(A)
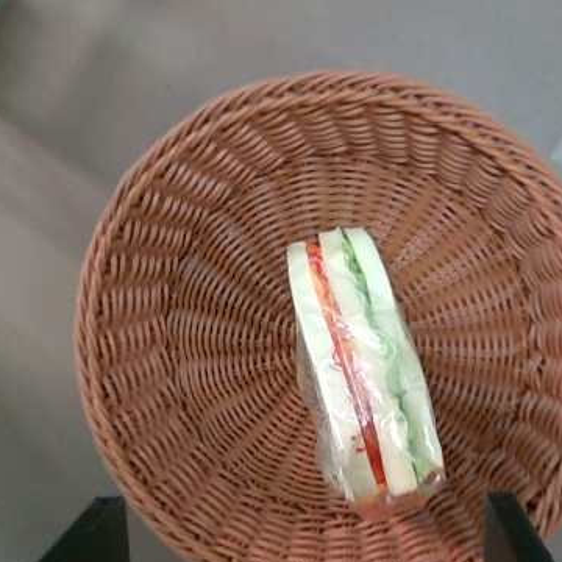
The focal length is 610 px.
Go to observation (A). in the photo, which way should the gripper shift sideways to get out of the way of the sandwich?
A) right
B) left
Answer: B
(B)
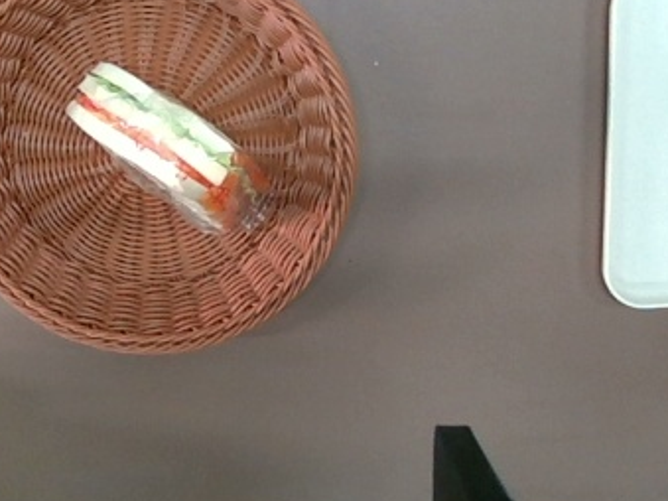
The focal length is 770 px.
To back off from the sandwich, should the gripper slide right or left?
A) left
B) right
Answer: B
